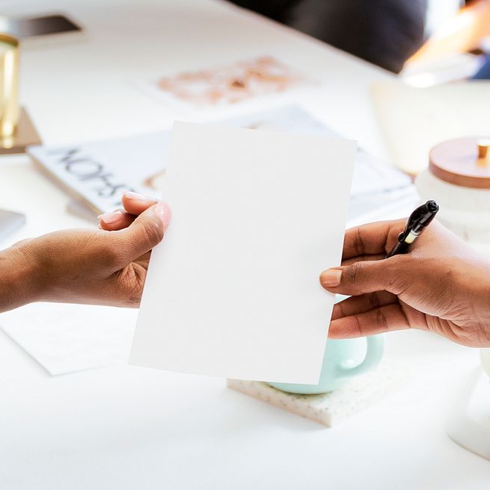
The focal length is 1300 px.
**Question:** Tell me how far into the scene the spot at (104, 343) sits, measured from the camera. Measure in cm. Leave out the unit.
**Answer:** 106.1

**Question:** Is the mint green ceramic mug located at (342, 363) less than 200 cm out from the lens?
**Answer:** Yes

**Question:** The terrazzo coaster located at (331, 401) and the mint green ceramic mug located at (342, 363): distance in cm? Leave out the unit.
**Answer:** 3.1

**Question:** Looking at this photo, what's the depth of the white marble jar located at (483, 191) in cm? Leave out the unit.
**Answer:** 111.1

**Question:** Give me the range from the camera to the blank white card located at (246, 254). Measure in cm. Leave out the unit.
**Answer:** 97.0

